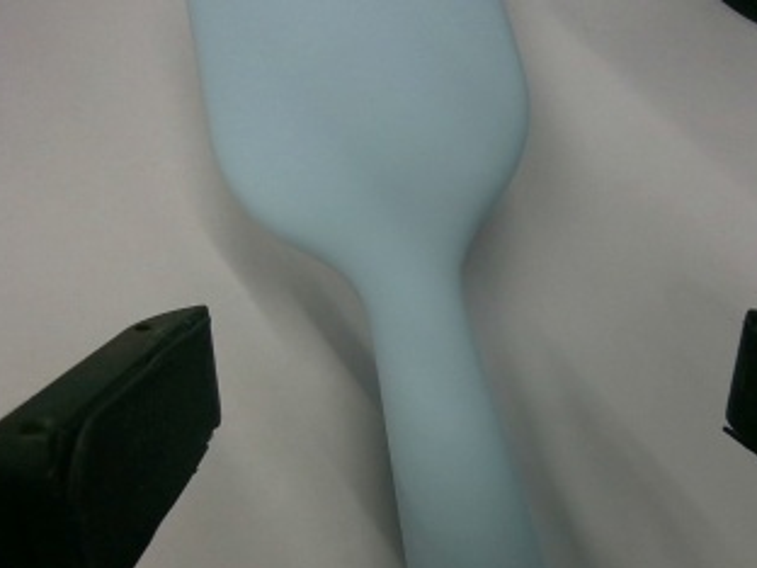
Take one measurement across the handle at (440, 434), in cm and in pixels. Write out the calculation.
Real size: about 2.1 cm
Edges: (392, 448), (495, 420)
Size in pixels = sqrt((495 - 392)^2 + (448 - 420)^2) = 107 px
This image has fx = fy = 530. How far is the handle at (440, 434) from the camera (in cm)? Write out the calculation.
Depth = focal length * real size / size in pixels = 530 * 2.1 / 107 = 10.4 cm
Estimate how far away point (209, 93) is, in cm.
11.1
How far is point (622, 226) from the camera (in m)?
0.139
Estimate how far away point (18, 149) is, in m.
0.154
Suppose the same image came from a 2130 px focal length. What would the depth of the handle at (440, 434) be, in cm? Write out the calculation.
Depth = focal length * real size / size in pixels = 2130 * 2.1 / 107 = 41.8 cm
